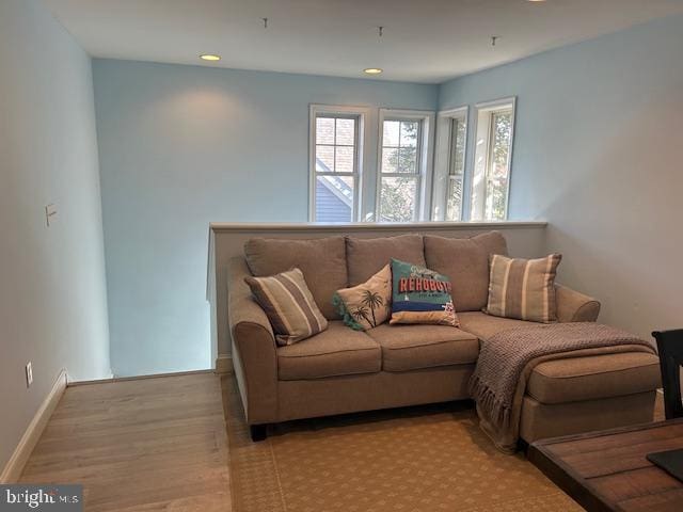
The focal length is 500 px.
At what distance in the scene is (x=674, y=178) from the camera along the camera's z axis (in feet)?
9.91

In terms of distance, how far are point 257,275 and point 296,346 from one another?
633 mm

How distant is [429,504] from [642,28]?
10.3 ft

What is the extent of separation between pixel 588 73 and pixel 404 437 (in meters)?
2.89

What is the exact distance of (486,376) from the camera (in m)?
2.65

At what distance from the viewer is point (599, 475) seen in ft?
3.77

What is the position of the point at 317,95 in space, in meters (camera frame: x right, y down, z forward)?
(-0.26, -1.74, 5.42)

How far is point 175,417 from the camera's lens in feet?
9.06

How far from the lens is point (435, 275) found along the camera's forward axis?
310 cm

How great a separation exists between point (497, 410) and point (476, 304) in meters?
0.95

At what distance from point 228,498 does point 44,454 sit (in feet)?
3.17

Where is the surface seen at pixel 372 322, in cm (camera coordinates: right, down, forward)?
(18, 39, 293)

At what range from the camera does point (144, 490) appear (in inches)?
84.4

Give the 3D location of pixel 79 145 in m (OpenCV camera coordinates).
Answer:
(-2.08, -0.88, 3.97)

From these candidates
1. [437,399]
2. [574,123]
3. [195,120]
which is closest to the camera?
[437,399]

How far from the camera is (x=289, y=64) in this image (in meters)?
4.79

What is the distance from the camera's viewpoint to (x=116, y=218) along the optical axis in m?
4.97

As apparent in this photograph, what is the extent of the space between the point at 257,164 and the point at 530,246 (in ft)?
9.43

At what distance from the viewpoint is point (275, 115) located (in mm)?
5320

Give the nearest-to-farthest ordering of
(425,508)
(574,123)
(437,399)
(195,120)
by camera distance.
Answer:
(425,508)
(437,399)
(574,123)
(195,120)

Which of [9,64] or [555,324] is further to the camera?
[555,324]

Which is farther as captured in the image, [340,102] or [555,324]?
[340,102]

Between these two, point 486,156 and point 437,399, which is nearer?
point 437,399
